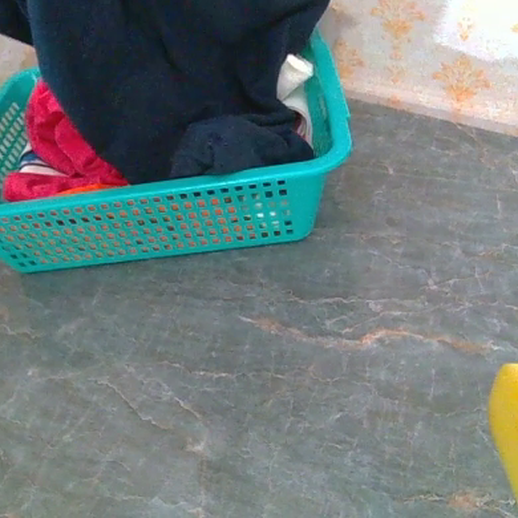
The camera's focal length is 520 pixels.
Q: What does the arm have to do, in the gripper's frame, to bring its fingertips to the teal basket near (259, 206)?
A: 23 mm right / 111 mm down / 288 mm forward
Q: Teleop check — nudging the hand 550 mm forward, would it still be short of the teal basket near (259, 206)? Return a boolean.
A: False
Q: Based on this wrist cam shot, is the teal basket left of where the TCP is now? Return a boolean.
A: False
